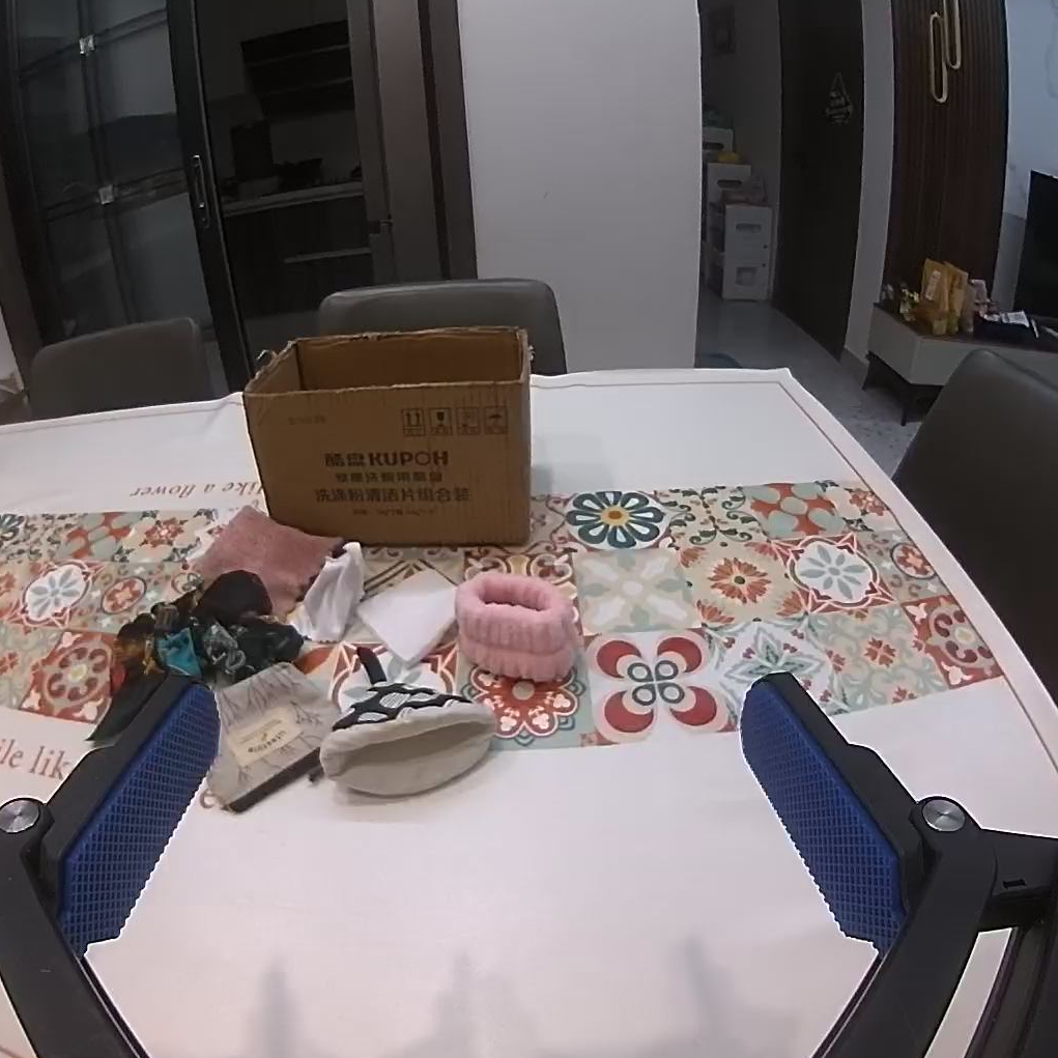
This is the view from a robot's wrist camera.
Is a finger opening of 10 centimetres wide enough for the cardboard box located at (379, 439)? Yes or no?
No
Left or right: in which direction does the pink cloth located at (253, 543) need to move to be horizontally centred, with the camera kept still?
Right
